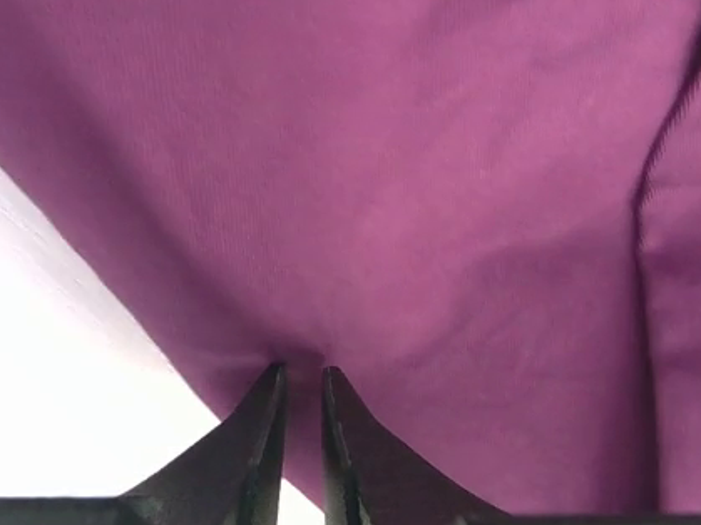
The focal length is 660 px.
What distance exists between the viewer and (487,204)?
0.447 ft

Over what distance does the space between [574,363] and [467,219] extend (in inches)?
1.99

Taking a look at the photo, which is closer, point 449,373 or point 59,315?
point 59,315

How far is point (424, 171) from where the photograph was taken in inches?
5.05

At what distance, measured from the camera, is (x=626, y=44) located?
130 millimetres

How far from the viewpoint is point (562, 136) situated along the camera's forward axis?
0.133 m

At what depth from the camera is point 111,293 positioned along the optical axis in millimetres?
125

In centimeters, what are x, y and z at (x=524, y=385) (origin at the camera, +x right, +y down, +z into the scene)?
(4.2, 3.0, 15.9)

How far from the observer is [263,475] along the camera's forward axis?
91 millimetres

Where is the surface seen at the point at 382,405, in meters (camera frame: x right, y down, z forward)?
(0.007, 0.033, 0.151)

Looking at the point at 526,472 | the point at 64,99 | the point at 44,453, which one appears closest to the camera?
the point at 64,99

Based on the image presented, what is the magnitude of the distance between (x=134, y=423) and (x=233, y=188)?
2.32 inches

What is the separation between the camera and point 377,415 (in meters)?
0.152

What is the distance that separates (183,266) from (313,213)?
2.7 centimetres

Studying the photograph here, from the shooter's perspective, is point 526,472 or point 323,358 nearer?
point 323,358

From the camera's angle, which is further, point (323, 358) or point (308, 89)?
point (323, 358)

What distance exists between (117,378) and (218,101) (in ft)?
0.200

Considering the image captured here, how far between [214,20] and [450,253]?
0.215ft

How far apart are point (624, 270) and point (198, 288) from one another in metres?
0.098

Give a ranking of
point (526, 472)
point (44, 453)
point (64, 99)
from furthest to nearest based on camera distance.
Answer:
point (526, 472), point (44, 453), point (64, 99)

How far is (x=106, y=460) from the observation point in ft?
0.468

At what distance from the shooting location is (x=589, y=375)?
6.37 inches

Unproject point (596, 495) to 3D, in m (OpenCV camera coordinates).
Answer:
(0.065, 0.062, 0.175)
